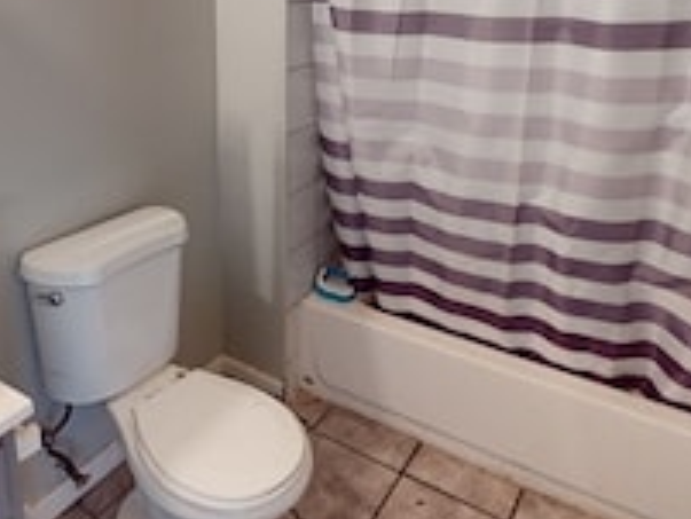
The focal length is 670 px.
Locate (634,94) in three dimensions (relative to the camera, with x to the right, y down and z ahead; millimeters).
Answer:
(606, -376, 1489)

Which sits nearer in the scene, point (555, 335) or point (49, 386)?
point (49, 386)

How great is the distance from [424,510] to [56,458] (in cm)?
91

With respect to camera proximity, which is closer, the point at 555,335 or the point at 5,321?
the point at 5,321

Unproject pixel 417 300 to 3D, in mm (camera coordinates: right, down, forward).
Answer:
(178, 84, 1985)

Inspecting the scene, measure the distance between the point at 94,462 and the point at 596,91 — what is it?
1526mm

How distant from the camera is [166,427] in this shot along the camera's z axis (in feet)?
4.83

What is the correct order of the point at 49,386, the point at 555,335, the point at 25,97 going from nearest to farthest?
the point at 25,97
the point at 49,386
the point at 555,335

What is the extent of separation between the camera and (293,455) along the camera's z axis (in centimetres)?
144

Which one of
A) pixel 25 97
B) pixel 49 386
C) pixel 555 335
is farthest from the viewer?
pixel 555 335

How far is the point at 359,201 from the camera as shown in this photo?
1.92m

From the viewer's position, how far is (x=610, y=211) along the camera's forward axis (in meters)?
1.63

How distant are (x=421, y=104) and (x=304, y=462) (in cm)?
88

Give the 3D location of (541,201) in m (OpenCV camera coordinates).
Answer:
(0.46, -0.17, 1.71)

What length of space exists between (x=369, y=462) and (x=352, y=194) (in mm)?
720

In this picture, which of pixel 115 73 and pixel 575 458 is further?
pixel 575 458

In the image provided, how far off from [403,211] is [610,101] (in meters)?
0.60

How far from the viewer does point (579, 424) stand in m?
1.82

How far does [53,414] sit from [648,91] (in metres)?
1.53

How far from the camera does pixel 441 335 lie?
1.98m

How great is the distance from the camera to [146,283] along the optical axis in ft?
5.03

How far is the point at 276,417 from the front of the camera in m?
1.52

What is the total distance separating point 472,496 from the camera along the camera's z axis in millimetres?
1920
